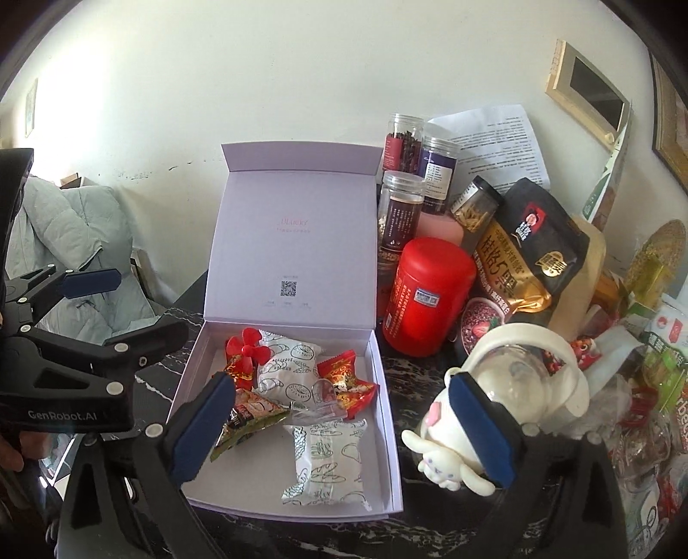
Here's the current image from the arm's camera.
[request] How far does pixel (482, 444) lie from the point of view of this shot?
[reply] Looks like 76 millimetres.
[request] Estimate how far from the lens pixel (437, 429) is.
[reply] Depth: 197 millimetres.
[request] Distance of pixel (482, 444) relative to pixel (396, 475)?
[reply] About 157 millimetres, straight-line.
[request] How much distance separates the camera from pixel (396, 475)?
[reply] About 193 millimetres from the camera.
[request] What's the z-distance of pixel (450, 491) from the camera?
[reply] Approximately 219 millimetres.
